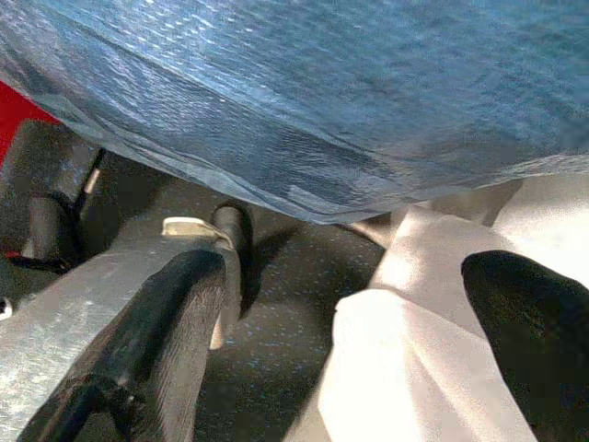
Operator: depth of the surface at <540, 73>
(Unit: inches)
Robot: 2.9
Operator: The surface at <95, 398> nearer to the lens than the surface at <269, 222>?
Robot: Yep
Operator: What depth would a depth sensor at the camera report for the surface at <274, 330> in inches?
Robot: 24.4
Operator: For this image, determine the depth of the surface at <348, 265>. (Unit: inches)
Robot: 24.0
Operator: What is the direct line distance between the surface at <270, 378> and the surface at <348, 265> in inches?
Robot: 9.3
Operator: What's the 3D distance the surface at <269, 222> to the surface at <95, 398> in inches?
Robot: 21.7
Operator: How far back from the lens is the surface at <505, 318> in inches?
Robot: 3.2
